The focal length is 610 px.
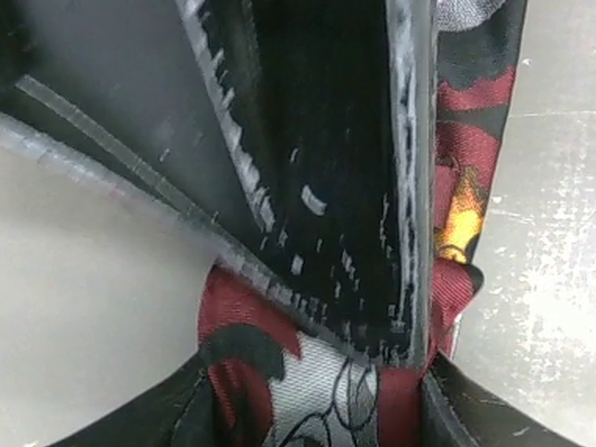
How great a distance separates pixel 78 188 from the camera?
0.542 feet

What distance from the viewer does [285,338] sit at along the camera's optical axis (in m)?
0.105

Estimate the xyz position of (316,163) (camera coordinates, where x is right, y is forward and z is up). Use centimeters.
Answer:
(0.3, 8.4, 0.8)

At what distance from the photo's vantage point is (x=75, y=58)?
8.1cm

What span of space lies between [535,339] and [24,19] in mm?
125

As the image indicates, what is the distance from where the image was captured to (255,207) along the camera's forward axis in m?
0.088

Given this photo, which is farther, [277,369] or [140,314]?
[140,314]

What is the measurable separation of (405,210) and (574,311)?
8.1 centimetres

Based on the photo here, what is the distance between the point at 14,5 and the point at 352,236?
5.3 centimetres

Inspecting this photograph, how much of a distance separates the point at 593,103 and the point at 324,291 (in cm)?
8.7

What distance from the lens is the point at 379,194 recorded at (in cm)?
8.4

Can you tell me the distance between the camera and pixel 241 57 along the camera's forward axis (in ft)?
0.256

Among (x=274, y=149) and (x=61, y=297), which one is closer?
(x=274, y=149)

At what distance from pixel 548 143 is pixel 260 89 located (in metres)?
0.089

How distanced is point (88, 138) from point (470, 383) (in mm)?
72

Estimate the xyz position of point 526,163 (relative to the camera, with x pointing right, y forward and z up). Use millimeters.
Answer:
(54, 143, 14)

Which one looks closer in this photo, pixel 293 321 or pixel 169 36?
pixel 169 36

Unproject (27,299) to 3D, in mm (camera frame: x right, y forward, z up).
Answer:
(-75, 170, -21)

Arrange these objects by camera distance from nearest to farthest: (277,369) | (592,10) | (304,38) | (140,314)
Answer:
(304,38), (277,369), (592,10), (140,314)

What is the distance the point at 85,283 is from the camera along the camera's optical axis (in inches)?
6.55

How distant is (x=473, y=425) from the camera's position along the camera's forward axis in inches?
3.31

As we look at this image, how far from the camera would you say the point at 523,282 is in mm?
145

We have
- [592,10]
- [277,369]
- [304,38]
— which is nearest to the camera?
[304,38]
